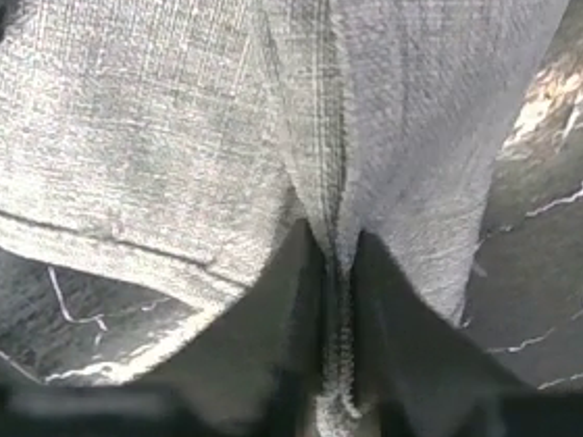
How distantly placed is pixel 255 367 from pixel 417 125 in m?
0.052

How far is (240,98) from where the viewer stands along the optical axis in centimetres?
15.5

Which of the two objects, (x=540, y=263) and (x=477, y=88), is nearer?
(x=477, y=88)

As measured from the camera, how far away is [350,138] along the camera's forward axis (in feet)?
0.389

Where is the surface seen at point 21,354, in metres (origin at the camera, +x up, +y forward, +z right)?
(-0.035, 0.221, -0.070)

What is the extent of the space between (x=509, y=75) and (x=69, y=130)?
82 mm

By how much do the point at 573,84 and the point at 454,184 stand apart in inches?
1.51

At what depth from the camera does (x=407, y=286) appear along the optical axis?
11.2cm

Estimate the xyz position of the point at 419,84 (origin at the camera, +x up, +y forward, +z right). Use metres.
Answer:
(0.020, 0.119, 0.019)

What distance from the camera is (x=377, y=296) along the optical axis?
0.354ft

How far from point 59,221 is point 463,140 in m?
0.084

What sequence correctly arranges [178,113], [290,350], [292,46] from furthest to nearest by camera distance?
[178,113], [292,46], [290,350]

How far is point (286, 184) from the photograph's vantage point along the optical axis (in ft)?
0.535

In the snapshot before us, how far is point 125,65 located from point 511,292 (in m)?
0.101

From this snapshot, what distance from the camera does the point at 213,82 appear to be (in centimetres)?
15.4

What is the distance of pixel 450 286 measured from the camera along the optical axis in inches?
6.29

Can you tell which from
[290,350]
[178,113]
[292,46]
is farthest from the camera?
[178,113]

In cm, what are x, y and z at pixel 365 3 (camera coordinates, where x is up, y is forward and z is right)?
(3.0, 11.1, 1.0)

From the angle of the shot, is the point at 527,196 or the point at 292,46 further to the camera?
the point at 527,196

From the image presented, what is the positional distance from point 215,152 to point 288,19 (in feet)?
0.168

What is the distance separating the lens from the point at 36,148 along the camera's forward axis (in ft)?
0.523

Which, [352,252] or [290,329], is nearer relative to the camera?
[290,329]

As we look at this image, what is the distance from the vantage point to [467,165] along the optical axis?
0.451ft
